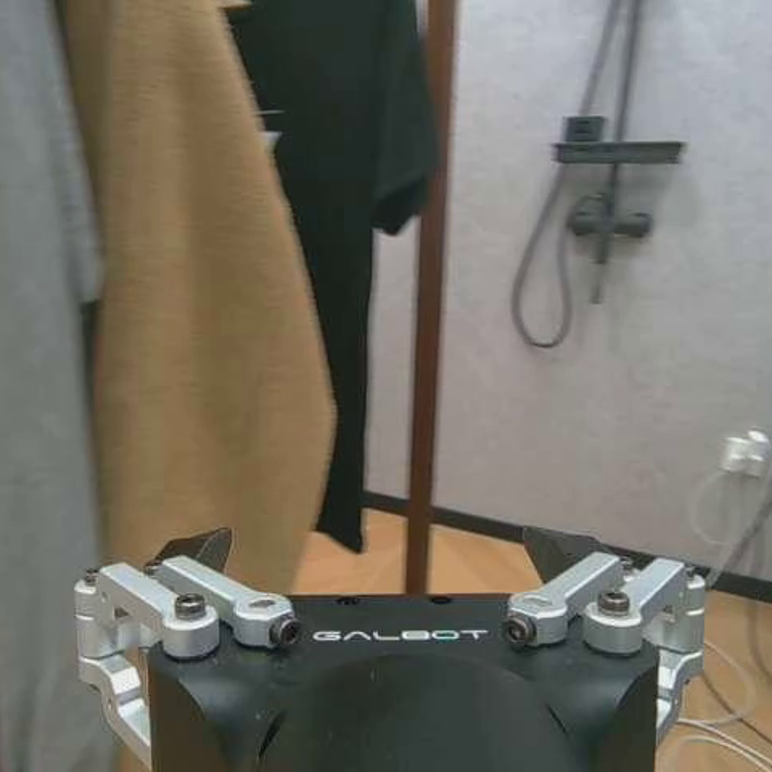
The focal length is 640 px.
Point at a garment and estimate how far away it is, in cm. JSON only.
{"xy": [213, 409], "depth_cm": 41.9}
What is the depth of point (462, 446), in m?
1.90
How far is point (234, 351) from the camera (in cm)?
41.2
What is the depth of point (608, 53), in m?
1.48
